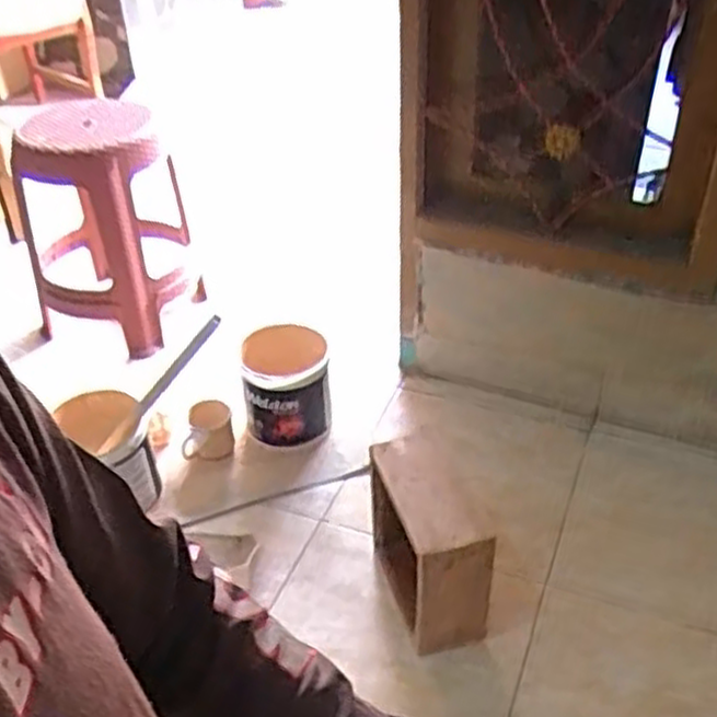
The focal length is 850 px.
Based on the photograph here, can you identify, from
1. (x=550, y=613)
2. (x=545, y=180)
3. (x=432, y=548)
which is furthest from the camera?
(x=545, y=180)

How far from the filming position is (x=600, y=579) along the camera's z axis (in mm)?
1281

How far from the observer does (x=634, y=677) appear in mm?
1182

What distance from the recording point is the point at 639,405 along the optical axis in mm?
1573

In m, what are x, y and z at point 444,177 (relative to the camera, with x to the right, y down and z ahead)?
(0.150, -0.314, 1.483)

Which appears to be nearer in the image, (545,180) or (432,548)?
(432,548)

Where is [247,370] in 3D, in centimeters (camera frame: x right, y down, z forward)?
(-19.8, 2.2, 151.8)

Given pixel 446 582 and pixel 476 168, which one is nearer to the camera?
pixel 446 582

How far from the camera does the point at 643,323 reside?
146.4 cm

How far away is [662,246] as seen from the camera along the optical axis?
1.36m

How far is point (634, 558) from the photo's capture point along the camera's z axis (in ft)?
4.28

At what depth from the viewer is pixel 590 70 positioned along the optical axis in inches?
50.56

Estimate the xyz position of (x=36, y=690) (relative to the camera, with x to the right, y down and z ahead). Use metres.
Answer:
(-0.098, 0.101, 0.254)

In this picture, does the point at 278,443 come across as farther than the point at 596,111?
Yes

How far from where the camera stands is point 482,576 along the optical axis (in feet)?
4.00

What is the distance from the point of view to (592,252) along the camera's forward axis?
143.0 centimetres

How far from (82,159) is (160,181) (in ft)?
1.11

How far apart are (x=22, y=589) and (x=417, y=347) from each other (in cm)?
146.3

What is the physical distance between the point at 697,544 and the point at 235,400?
2.708 feet

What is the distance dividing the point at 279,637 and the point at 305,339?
3.551 feet

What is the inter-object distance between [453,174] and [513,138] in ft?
0.45

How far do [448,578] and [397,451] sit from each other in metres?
0.20

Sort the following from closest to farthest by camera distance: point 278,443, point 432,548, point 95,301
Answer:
point 432,548, point 278,443, point 95,301
